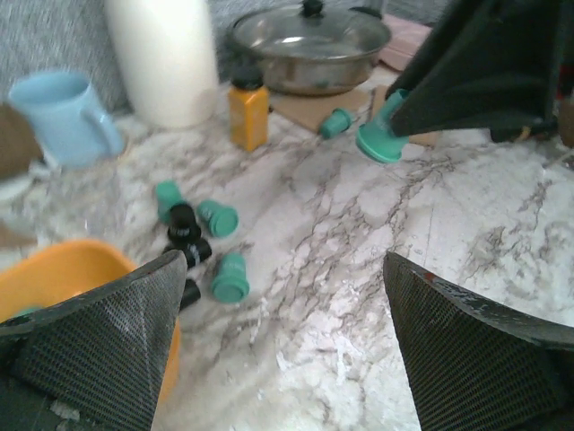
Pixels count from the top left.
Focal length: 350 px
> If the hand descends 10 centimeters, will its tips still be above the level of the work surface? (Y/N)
Y
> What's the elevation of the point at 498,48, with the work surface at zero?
24.5 centimeters
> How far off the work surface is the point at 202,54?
10.1 centimeters
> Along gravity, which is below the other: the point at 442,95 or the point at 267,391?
the point at 267,391
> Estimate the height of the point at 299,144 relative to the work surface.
0.0 centimeters
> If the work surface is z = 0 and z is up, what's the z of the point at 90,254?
5.4 centimeters
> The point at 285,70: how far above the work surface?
6.1 centimeters
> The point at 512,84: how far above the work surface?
23.0 centimeters
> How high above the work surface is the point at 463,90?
22.2 centimeters
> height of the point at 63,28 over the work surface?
10.9 centimeters
